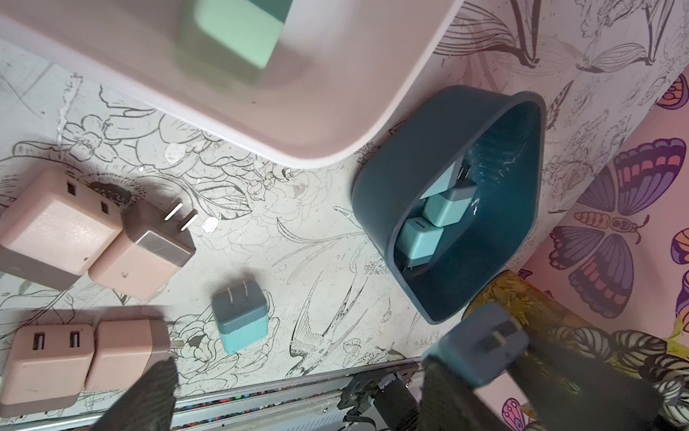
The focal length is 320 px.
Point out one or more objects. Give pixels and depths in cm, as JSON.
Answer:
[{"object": "white box", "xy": [401, 46], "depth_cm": 16.8}]

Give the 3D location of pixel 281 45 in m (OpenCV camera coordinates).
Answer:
(-0.038, -0.093, 0.178)

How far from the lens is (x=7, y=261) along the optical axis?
0.125 m

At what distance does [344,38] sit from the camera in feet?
0.627

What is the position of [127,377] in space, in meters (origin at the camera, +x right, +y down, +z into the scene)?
(-0.150, 0.104, 0.204)

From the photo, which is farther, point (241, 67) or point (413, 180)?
point (413, 180)

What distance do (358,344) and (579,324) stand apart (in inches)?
14.87

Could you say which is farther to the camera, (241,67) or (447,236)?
(447,236)

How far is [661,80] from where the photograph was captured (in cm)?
61.6

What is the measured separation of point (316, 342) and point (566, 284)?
58.5 cm

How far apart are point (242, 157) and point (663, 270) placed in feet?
2.555

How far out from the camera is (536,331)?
23.97 inches

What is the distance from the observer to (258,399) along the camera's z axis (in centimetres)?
37.8

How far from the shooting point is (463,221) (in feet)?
1.432

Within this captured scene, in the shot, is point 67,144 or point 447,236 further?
point 447,236

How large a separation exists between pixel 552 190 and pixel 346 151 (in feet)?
1.805

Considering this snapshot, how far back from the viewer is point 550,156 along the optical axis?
1.658ft

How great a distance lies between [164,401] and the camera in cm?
8.4
